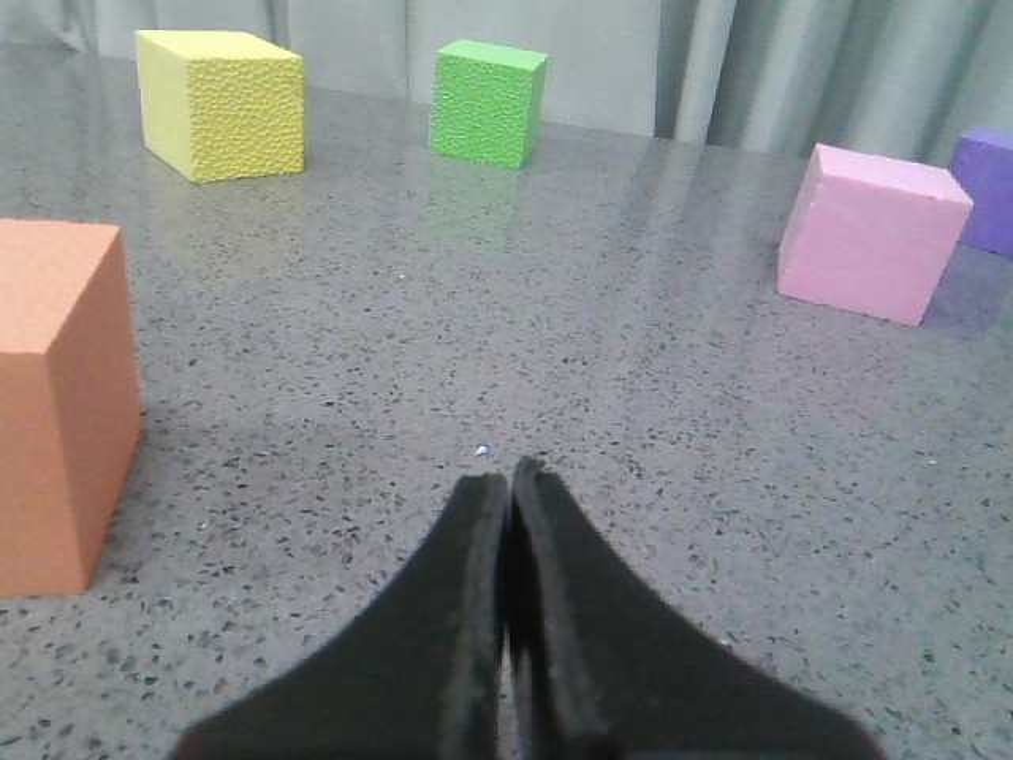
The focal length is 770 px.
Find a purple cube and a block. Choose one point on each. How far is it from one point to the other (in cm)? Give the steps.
Purple cube: at (983, 154), depth ≈ 45.5 cm
Block: at (68, 368), depth ≈ 15.4 cm
Difference in the image plane ≈ 38.1 cm
Depth difference = 45.5 − 15.4 = 30.1 cm
Straight-line distance = √(difference in the image plane² + depth difference²) = √(38.1² + 30.1²) = 48.6 cm
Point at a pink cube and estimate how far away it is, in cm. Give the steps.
Pixel: (877, 220)
Opposite edges: (856, 311), (891, 159)
Size in the image = √((891 − 856)² + (311 − 159)²) = 156 px
Physical size ≈ 7.4 cm
Depth = focal length × physical size ÷ size in the image = 770 × 7.4 ÷ 156 = 36.5 cm
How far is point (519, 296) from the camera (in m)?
0.327
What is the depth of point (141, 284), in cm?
29.4
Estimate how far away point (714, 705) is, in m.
0.062
